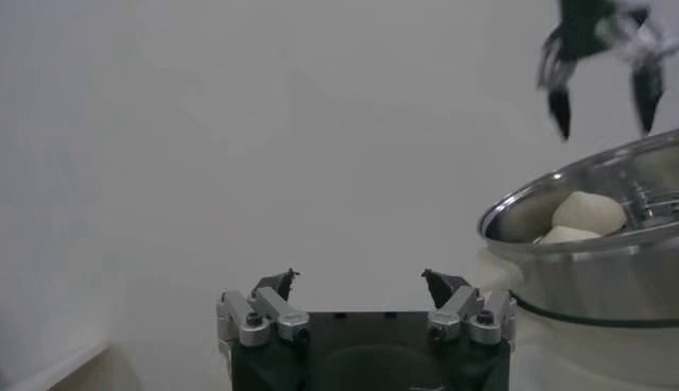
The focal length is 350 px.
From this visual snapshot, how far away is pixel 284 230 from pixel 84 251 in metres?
0.345

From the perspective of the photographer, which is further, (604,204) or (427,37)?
(427,37)

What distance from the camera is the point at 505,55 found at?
1.895 feet

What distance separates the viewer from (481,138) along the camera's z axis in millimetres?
583

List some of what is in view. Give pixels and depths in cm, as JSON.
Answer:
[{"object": "steamer", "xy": [594, 244], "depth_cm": 25.1}]

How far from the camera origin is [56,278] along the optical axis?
1.948ft

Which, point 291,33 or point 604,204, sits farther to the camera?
point 291,33

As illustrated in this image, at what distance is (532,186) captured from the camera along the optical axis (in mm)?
452

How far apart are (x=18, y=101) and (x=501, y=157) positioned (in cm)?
80.5

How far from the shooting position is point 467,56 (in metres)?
0.575

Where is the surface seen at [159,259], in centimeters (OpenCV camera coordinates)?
(-30.8, 10.6, 59.0)

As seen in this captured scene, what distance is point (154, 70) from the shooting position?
563 millimetres

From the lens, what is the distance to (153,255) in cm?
58.9

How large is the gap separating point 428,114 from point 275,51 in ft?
0.883

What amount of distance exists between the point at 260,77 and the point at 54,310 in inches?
21.12

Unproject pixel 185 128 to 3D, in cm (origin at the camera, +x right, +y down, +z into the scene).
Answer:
(-25.6, -11.3, 57.0)

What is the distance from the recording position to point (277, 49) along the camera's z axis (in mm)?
563
